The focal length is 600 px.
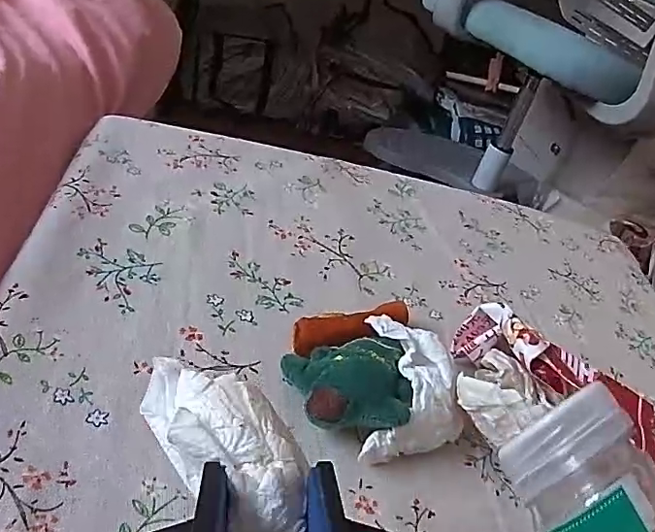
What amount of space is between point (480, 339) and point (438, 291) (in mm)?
75

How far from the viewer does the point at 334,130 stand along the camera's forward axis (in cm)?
154.9

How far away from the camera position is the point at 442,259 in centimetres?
41.4

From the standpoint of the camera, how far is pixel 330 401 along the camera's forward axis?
9.85 inches

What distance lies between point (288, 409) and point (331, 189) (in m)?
0.21

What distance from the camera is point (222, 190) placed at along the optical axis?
39.1cm

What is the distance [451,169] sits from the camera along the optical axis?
1.18 m

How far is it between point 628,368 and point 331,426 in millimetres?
256

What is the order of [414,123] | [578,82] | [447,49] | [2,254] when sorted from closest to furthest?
[2,254], [578,82], [414,123], [447,49]

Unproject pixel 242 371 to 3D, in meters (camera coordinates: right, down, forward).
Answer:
(-0.040, 0.049, 0.274)

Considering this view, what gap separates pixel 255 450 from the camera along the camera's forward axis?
114mm

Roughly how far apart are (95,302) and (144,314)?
25 millimetres

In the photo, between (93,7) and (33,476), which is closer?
(33,476)

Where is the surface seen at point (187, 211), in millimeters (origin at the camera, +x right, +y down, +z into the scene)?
(-85, -35, 362)

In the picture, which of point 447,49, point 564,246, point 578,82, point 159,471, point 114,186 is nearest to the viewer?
point 159,471

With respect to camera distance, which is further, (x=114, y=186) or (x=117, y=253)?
(x=114, y=186)

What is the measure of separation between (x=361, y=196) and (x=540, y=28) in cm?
55.8

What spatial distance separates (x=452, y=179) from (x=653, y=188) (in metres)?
0.41

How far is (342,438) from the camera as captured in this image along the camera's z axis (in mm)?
262

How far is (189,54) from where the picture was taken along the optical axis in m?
1.39

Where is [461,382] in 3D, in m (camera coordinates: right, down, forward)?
(0.061, 0.051, 0.261)

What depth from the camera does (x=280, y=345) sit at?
0.976 feet
